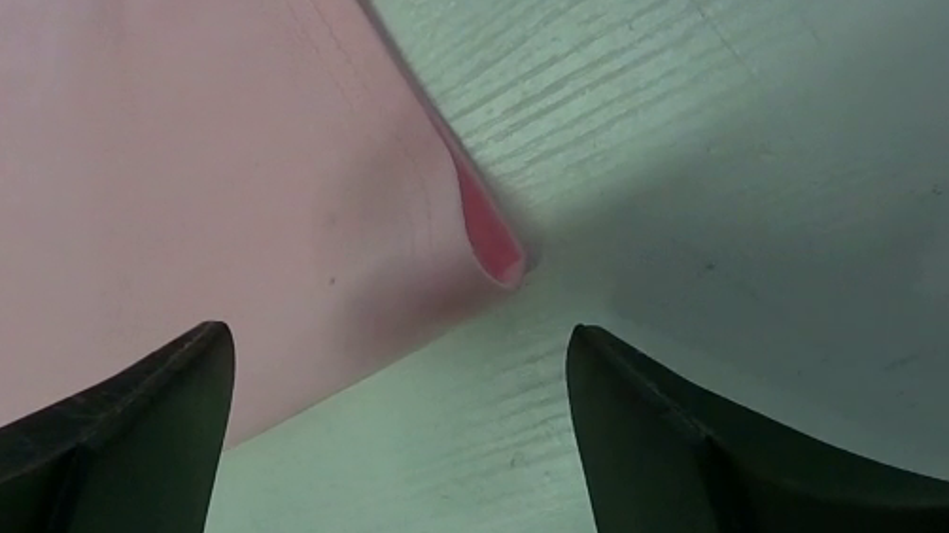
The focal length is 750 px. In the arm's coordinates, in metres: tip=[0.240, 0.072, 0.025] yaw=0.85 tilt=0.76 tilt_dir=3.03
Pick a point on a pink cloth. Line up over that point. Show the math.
Pink cloth: at (108, 116)
Going straight down, the gripper lands at: (447, 287)
Error right in the picture: about -0.106 m
Error up in the picture: about 0.034 m
Picture right, in the arm's axes = (cos(yaw), sin(yaw)) = (cos(0.85), sin(0.85)) = (0.660, 0.751)
Picture up, in the arm's axes = (-sin(yaw), cos(yaw)) = (-0.751, 0.660)
Move = error right * picture right + error up * picture up = -0.106 * (0.660, 0.751) + 0.034 * (-0.751, 0.660) = (-0.095, -0.057) m
Goal = tip + move = (0.240, 0.072) + (-0.095, -0.057) = (0.145, 0.015) m
Distance to move = sqrt((-0.095)^2 + (-0.057)^2) = 0.111 m
Already lined up (within 0.02 m)? 0.111 >= 0.02, so no
